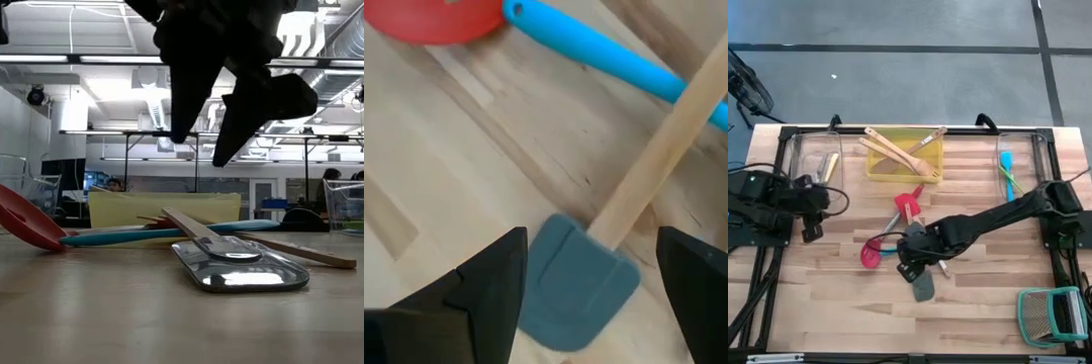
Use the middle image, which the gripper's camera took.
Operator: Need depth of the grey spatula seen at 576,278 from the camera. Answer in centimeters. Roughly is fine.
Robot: It's roughly 18 centimeters from the lens.
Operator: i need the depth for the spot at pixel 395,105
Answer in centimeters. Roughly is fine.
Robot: Close to 22 centimeters.
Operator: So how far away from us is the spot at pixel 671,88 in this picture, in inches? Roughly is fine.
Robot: That's 6 inches.
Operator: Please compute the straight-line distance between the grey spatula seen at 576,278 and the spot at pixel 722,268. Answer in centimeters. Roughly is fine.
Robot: Looks like 12 centimeters.
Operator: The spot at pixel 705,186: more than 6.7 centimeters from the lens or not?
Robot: yes
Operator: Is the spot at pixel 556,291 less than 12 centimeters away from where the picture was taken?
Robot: no
